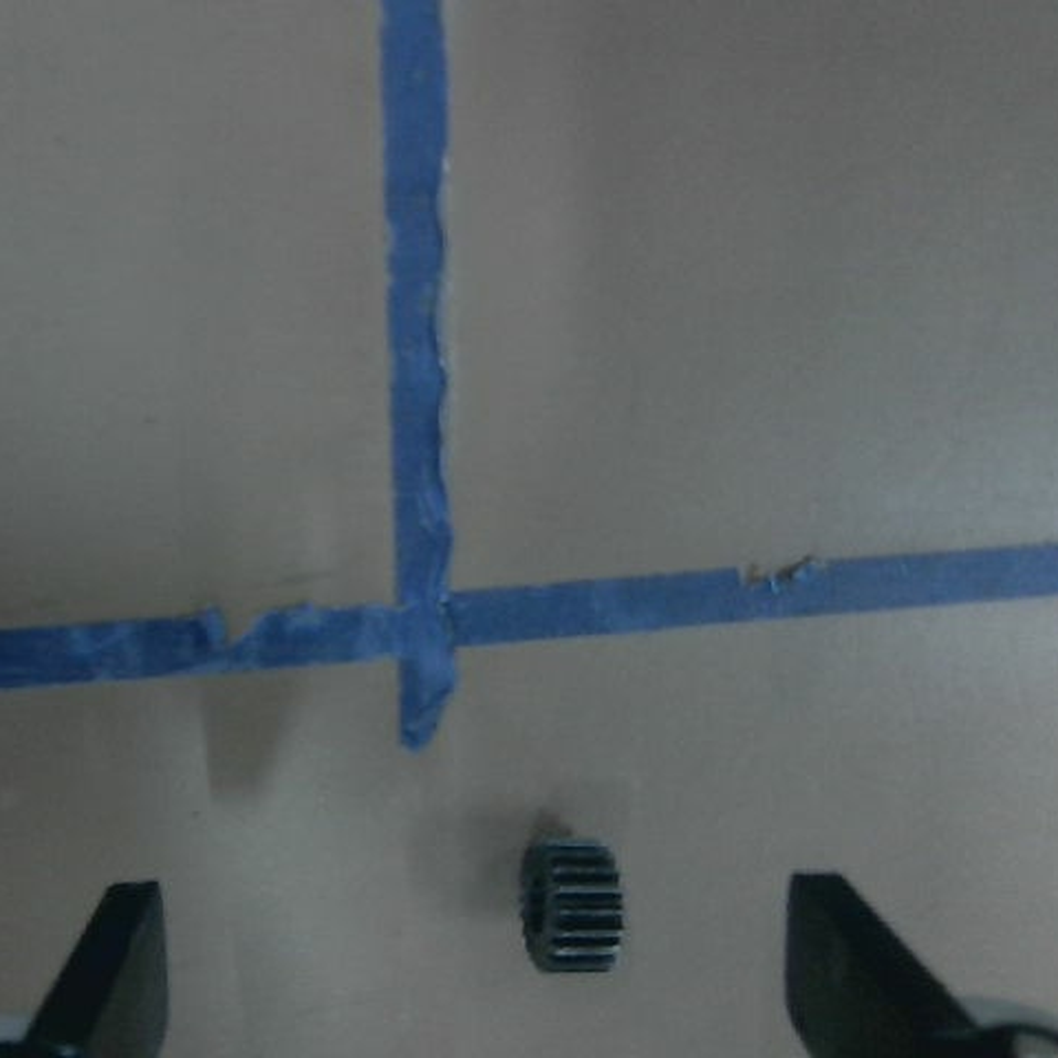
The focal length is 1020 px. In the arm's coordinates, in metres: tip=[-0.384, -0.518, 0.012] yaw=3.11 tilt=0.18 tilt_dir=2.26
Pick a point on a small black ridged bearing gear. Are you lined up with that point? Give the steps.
Small black ridged bearing gear: at (571, 898)
Spot straight below the gripper: (448, 839)
Gap right in the picture ≈ 0.018 m
Gap up in the picture ≈ -0.004 m
Picture right, in the arm's axes = (cos(yaw), sin(yaw)) = (cos(3.11), sin(3.11)) = (-1.000, 0.032)
Picture up, in the arm's axes = (-sin(yaw), cos(yaw)) = (-0.032, -1.000)
Move = gap right × picture right + gap up × picture up = 0.018 × (-1.000, 0.032) + (-0.004) × (-0.032, -1.000) = (-0.018, 0.005) m
Target = tip + move = (-0.384, -0.518) + (-0.018, 0.005) = (-0.402, -0.513) m
Distance to move = √((-0.018)² + 0.005²) = 0.019 m
Lined up (within 0.02 m)? 0.019 < 0.02, so yes
